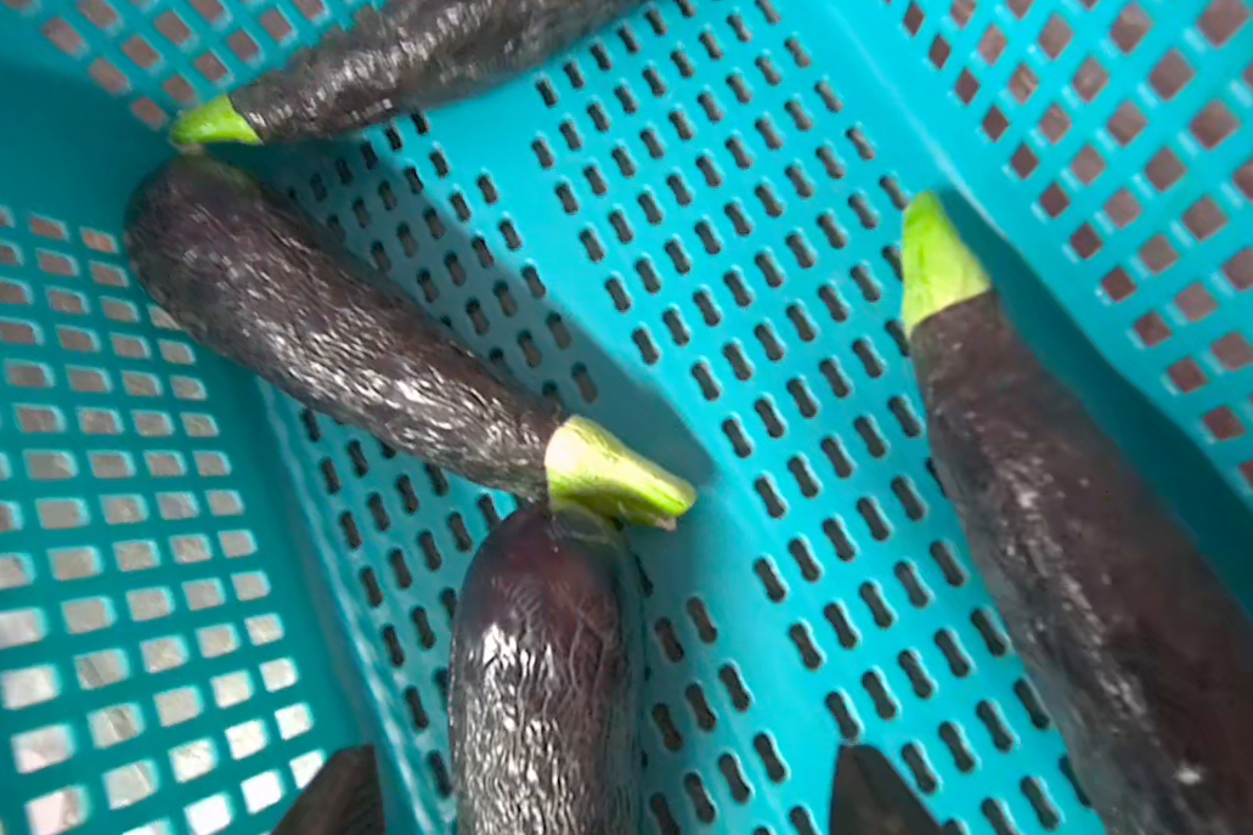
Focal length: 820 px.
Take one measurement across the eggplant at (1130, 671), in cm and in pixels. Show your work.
Real span ≈ 3.8 cm
Opposite edges: (1056, 722), (1235, 600)
Apparent span = √((1235 − 1056)² + (722 − 600)²) = 217 px
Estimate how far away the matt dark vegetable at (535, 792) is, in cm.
17.1
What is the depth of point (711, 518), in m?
0.20
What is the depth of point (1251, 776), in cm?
13.4
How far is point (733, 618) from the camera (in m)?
0.19
